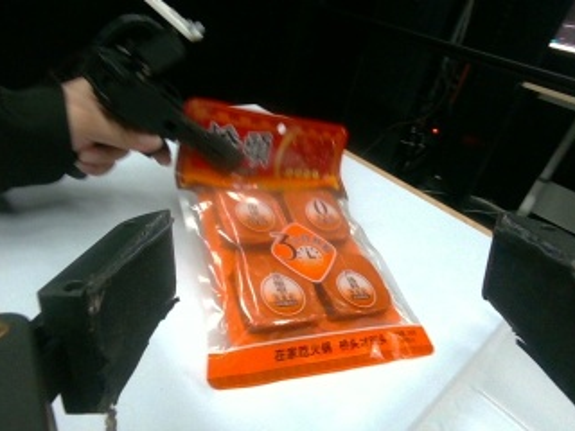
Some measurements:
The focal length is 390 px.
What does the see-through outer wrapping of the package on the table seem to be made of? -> Clear, flexible plastic
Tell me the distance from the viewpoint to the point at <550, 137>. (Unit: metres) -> It's 1.638 meters away.
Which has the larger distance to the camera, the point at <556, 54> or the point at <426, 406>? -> the point at <556, 54>
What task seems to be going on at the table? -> Handling a packaged item with hand-held grippers
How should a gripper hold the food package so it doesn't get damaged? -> Gently, without puncturing or crushing it
